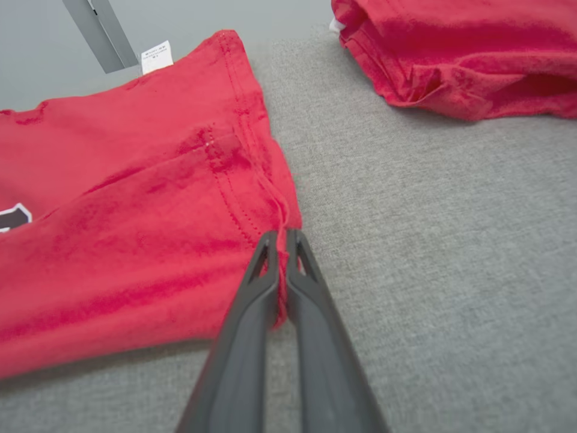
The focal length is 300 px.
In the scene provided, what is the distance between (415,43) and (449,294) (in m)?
0.140

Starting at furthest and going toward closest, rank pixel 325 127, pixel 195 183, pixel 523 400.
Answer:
pixel 325 127 → pixel 195 183 → pixel 523 400

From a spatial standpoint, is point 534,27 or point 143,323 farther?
point 534,27

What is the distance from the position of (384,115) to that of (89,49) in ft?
2.081

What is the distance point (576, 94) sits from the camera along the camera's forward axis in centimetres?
15.4

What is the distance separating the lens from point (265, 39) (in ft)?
0.918

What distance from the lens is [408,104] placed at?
164 mm

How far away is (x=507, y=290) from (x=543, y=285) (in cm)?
1.3

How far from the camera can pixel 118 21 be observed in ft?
1.692

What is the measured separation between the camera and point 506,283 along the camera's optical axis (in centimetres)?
11.2

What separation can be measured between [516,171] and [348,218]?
83 millimetres

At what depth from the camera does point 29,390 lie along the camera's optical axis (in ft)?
0.343

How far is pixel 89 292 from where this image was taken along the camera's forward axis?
0.112m

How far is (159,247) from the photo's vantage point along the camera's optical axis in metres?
0.123

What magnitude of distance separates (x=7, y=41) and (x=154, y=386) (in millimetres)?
736

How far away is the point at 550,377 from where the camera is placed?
9.4 cm

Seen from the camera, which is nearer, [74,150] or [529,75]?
[529,75]

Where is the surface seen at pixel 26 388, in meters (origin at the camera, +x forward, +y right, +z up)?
(0.105, -0.102, -0.067)

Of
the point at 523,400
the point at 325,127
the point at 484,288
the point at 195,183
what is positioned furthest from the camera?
the point at 325,127

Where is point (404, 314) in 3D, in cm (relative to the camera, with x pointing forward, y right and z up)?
(10.9, 4.2, -3.5)

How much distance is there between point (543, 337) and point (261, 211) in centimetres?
10.9

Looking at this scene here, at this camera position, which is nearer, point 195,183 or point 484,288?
point 484,288

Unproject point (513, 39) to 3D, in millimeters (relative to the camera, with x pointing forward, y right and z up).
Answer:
(152, 116, 91)
